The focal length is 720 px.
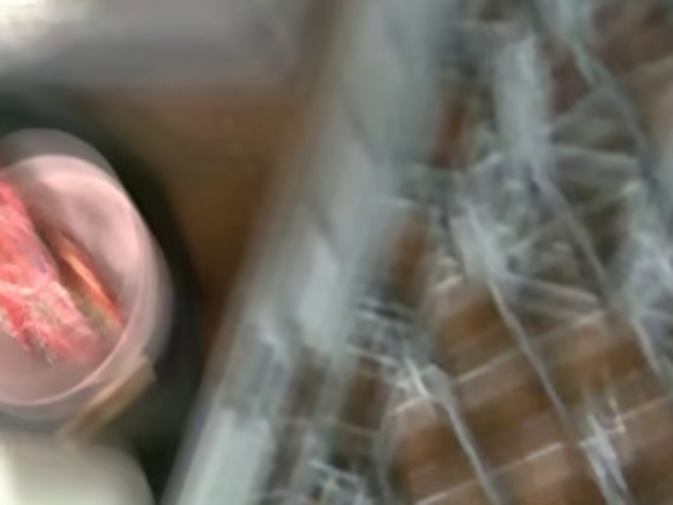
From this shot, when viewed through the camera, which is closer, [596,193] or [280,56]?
[596,193]

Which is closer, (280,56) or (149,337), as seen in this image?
(149,337)

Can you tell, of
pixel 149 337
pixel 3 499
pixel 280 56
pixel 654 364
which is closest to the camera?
pixel 3 499

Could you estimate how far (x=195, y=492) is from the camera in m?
0.23

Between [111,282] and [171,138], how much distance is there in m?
0.09

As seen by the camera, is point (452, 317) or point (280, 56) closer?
point (452, 317)

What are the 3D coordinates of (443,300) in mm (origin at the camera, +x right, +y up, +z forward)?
(44, -21, 319)

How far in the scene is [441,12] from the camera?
0.33 metres

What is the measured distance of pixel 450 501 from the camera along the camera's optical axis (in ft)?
1.00

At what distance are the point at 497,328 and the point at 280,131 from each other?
0.462 feet

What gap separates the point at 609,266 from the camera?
30.3cm

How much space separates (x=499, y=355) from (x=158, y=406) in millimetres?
160

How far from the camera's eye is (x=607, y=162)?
0.31 meters

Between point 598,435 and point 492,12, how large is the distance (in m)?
0.18

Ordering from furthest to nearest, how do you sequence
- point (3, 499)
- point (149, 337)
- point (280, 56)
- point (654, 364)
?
point (280, 56)
point (149, 337)
point (654, 364)
point (3, 499)

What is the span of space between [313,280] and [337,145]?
0.05m

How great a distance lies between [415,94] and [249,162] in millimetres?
93

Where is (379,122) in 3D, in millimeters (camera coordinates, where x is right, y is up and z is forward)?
(15, 49, 287)

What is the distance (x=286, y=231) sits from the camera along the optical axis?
0.799 feet

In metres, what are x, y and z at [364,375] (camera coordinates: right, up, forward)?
(0.011, -0.054, 0.319)

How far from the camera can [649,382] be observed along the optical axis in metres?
0.30

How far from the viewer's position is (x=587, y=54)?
32.3 centimetres

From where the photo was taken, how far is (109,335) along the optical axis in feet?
1.08
